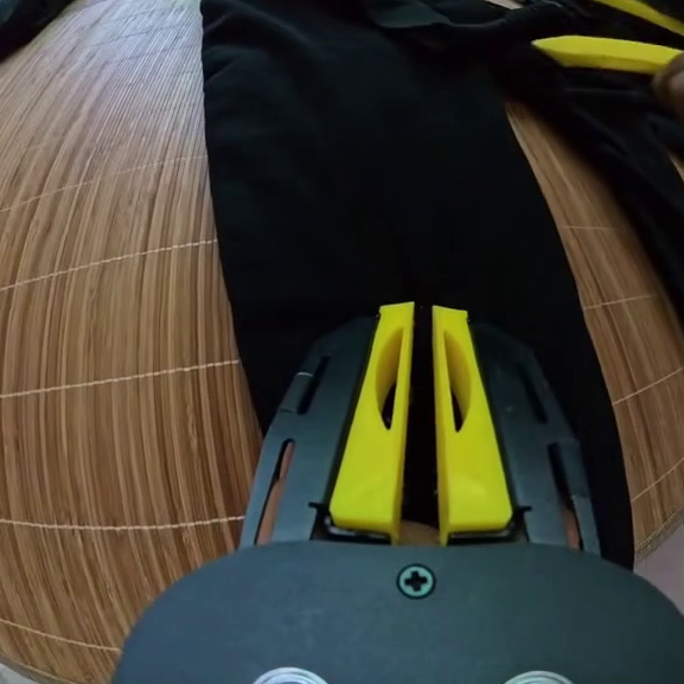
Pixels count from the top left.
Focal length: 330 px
- point (353, 49) depth: 0.24 m
- point (480, 531) depth from viewpoint: 0.06 m
- distance to point (203, 186) minus distance to point (357, 564): 0.16 m
- spatial distance point (612, 314) to point (480, 531): 0.25 m
- point (654, 368) depth estimate: 0.20 m
- point (277, 69) depth: 0.23 m
- range to point (612, 314): 0.21 m
